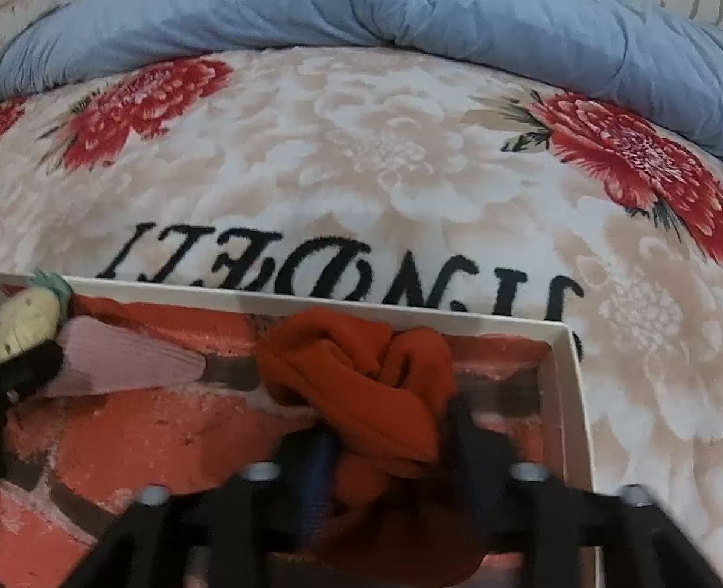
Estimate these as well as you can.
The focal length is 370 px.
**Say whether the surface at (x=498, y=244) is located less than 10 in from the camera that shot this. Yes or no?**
yes

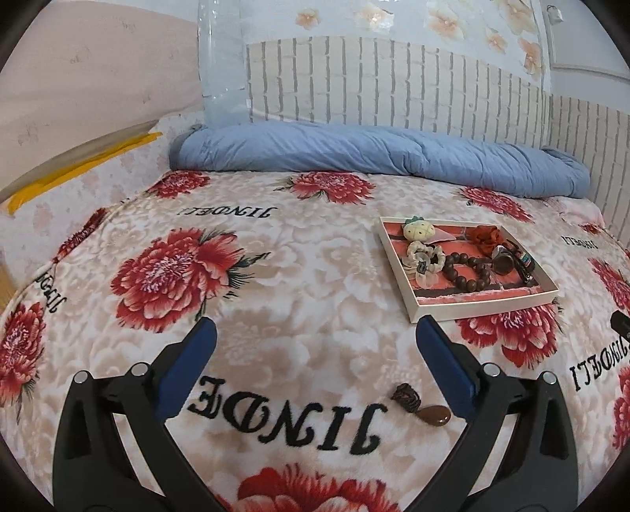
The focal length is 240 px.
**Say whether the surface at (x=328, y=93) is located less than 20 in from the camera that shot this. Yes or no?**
no

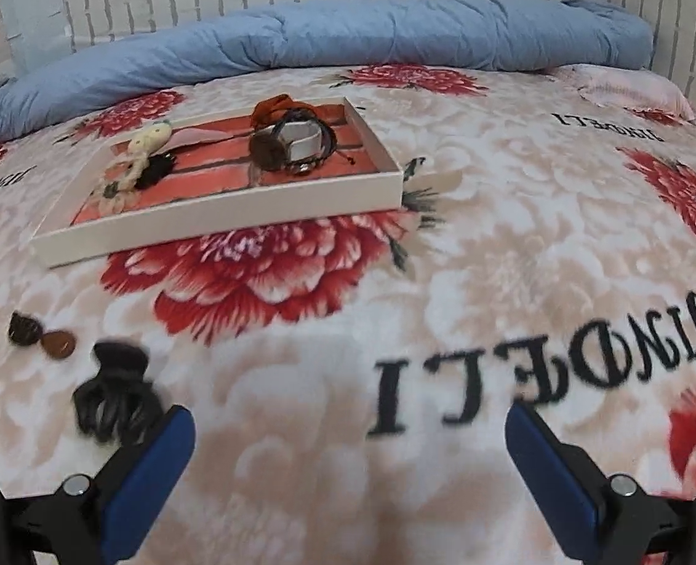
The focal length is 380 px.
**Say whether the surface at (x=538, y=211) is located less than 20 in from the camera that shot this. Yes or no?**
yes

